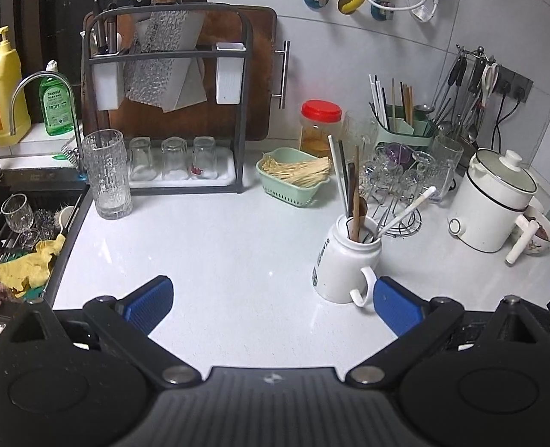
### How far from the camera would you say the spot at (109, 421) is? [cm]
Estimated at 4.4 cm.

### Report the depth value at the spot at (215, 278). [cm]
Close to 50.3 cm.

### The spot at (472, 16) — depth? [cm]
60.3 cm.

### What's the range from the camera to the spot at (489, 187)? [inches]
That's 21.3 in.

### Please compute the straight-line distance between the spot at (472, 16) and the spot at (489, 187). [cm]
Estimated: 48.8 cm.

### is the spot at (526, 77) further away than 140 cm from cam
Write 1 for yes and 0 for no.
0

